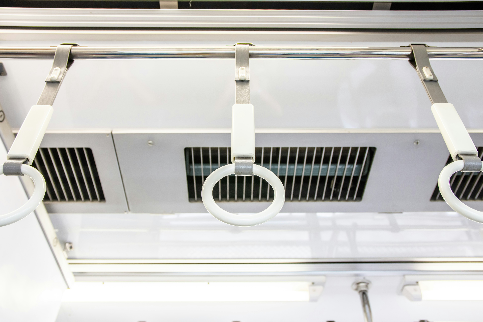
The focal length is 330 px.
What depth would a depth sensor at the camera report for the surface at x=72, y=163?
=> 96.4 cm
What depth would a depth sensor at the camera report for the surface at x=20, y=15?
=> 87.9 cm
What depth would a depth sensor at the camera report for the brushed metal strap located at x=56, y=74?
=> 62.7 cm
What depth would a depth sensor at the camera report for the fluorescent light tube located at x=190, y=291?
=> 126.7 cm
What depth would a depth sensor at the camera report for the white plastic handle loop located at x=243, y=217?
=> 49.3 cm
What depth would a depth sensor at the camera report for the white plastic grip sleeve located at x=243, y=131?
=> 51.9 cm
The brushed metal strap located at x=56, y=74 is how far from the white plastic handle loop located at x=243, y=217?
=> 45.0 cm
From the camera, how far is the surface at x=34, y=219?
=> 105.9 cm
